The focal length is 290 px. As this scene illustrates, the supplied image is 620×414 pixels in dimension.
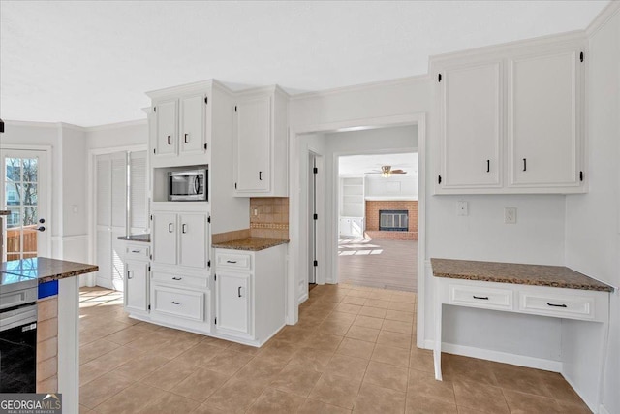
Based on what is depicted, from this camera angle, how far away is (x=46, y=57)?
7.71 ft

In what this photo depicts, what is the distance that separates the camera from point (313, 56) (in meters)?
2.33

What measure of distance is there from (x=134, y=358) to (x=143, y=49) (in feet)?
8.28

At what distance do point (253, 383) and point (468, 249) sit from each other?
206 centimetres

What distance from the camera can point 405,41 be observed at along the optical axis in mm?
2123

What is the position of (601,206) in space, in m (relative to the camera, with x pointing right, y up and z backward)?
(1.86, 0.01, -1.85)

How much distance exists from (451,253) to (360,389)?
1.35 metres

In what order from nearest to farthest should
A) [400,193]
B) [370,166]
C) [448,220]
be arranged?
1. [448,220]
2. [370,166]
3. [400,193]

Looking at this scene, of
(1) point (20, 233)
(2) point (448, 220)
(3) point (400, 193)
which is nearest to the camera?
(2) point (448, 220)

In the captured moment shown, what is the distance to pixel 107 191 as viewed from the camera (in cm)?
444

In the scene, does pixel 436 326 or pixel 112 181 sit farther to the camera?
pixel 112 181

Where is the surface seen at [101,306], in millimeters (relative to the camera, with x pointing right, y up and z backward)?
(-2657, -1270, -3680)

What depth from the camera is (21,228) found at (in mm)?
4105

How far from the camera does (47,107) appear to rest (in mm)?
3566

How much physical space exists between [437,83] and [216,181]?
7.16ft

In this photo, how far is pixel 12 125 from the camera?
413cm

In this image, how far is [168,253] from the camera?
2979 mm

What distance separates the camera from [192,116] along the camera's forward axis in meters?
2.89

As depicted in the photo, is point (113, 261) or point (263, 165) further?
point (113, 261)

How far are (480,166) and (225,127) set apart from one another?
7.84 ft

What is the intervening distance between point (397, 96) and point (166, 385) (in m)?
3.07

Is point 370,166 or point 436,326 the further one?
point 370,166

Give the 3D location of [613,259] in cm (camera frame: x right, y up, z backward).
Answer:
(181, -31, -173)
